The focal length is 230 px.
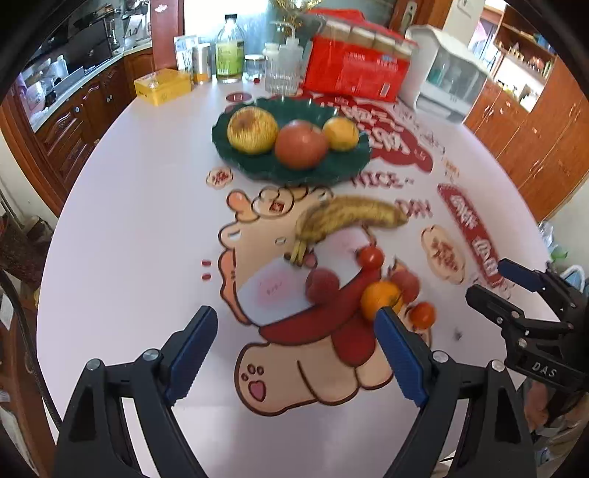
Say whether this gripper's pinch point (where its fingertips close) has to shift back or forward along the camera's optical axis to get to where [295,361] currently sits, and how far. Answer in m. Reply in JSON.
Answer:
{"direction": "forward", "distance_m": 0.051}

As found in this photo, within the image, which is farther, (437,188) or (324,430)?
(437,188)

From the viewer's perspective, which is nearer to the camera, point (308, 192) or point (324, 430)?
point (324, 430)

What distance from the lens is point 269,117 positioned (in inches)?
10.23

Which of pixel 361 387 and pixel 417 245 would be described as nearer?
pixel 361 387

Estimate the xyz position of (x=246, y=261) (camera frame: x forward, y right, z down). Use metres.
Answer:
(0.222, -0.047, 0.012)

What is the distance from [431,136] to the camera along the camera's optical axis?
0.452 meters

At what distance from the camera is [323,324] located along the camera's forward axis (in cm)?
20.1

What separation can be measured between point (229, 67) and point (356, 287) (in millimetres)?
560

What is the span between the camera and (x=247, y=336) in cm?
18.7

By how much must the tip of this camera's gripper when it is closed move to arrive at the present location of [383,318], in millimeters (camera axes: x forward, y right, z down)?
(-28, 45, 0)

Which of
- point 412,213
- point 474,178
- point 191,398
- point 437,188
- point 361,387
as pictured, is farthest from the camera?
point 474,178

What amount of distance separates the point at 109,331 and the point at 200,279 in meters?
0.119

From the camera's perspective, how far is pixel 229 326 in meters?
0.189

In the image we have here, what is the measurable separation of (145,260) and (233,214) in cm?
11.2

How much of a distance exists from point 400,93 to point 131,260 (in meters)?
0.786

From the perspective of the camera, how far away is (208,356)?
0.566ft

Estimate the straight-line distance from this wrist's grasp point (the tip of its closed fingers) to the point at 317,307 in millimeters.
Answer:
84

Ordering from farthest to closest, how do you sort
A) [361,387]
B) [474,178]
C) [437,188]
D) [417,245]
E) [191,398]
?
1. [474,178]
2. [437,188]
3. [417,245]
4. [361,387]
5. [191,398]

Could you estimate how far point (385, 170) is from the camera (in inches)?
12.98

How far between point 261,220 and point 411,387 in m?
0.216

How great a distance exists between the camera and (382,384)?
0.582 feet

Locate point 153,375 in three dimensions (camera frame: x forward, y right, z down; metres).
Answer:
(0.060, -0.049, 0.044)

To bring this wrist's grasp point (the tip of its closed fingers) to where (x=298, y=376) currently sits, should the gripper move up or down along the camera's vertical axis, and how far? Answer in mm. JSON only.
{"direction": "down", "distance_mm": 76}

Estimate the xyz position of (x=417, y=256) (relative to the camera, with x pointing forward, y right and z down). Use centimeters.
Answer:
(25.5, 15.6, 0.9)

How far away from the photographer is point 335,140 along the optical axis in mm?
294

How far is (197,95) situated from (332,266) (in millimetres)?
480
